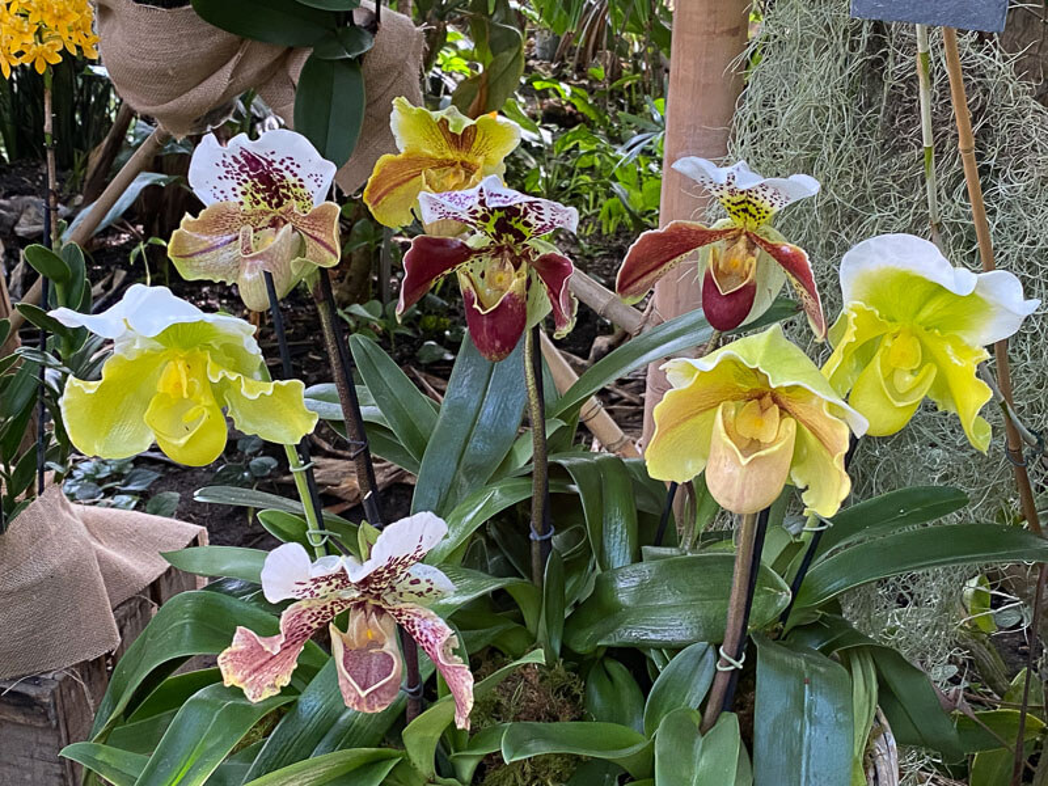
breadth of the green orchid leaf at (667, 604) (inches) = 1.7
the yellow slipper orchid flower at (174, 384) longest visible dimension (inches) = 4.3
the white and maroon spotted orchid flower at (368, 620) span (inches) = 4.0
